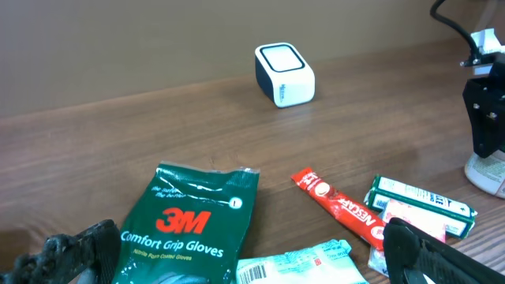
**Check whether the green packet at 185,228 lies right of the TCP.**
No.

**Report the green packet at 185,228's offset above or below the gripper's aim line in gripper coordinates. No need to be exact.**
Down: 12 centimetres.

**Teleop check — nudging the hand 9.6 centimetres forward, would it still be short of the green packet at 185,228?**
Yes.

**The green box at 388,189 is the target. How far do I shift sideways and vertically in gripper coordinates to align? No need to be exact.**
Right: 15 centimetres, down: 10 centimetres.

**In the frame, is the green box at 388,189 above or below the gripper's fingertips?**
Above.

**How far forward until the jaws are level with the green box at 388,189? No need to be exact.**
16 centimetres.

